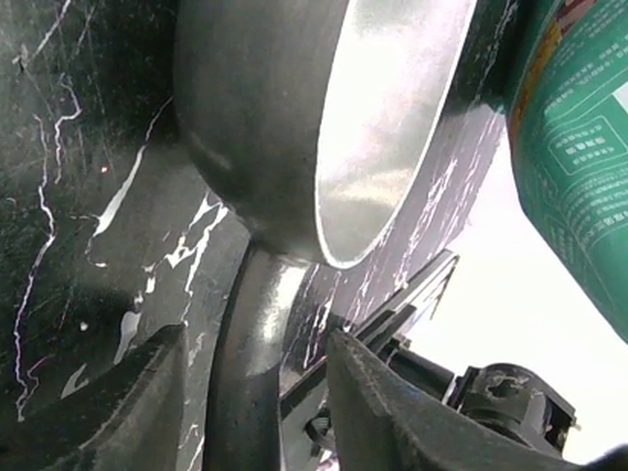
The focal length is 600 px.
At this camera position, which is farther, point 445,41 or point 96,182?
point 445,41

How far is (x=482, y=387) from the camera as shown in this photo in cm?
46.1

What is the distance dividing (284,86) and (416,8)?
7.7 cm

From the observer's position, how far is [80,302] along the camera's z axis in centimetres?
11.6

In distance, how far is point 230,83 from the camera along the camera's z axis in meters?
0.091

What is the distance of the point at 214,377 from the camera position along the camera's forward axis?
12.1 centimetres

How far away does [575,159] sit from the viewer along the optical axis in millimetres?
325

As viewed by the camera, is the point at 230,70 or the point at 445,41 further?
the point at 445,41

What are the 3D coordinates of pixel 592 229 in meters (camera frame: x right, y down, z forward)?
(0.140, -0.003, 0.313)

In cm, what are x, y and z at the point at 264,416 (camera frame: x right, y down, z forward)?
(-1.0, 3.8, 12.2)

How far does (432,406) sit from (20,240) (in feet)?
0.239

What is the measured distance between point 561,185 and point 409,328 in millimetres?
305

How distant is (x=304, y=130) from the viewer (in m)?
0.086

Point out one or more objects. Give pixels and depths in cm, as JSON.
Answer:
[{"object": "handle", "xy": [244, 418], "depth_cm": 12.0}]

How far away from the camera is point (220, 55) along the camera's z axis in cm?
9.1

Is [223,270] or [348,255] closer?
[348,255]

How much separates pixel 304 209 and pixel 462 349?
0.745 metres

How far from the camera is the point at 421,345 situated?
814 mm
